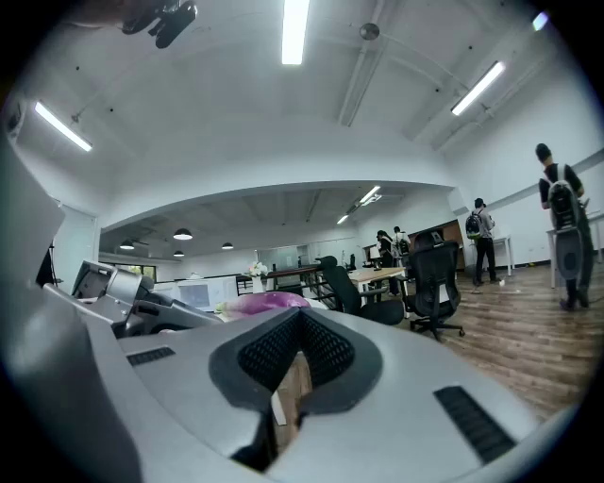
From the look of it, pixel (268,189) is 1.94 m from the camera.
Of pixel (311,242) and pixel (372,130), the one sitting further away is pixel (311,242).
Pixel (202,154) sits 1.85 m from the camera.
Straight-line distance, pixel (311,242) to pixel (372,130): 3.82 m.
Looking through the camera, pixel (258,177) is about 1.88 m away.
The camera sees pixel (406,315) at a depth of 1.53 m.
Pixel (430,278) lies at roughly 0.97 m from the camera.
Between pixel (258,177) and pixel (406,315), the distance is 2.79 m.
